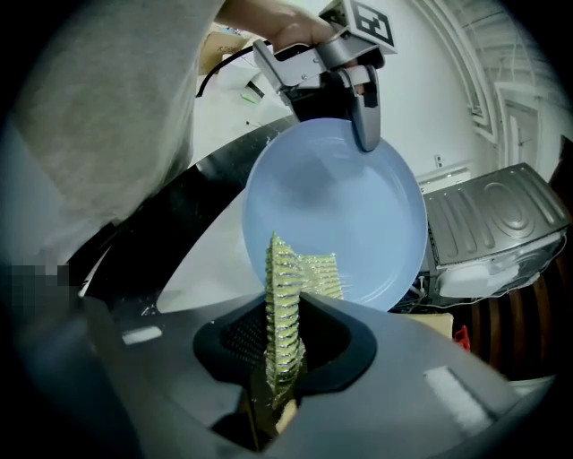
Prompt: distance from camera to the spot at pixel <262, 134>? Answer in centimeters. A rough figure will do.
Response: 30 cm

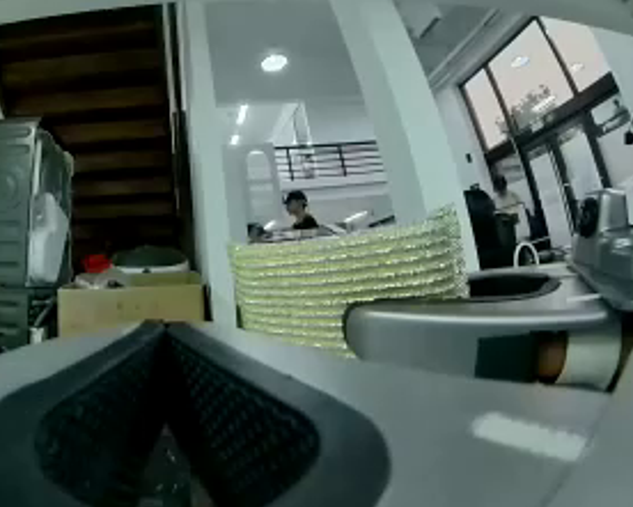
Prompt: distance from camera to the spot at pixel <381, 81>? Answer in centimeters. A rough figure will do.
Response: 155 cm

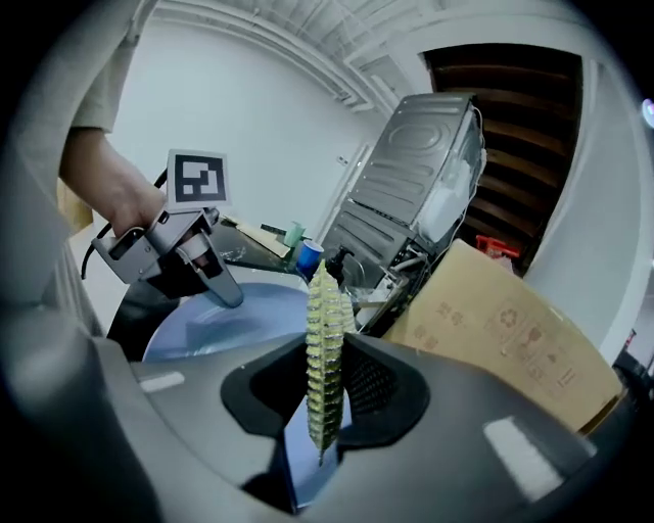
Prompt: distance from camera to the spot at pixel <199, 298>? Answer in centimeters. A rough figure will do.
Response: 15 cm

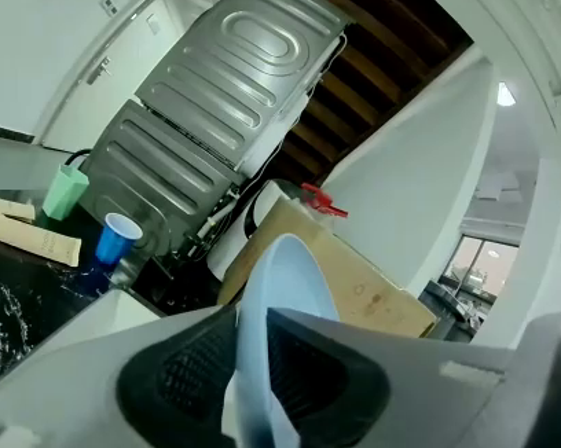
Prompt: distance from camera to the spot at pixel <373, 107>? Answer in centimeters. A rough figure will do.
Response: 161 cm

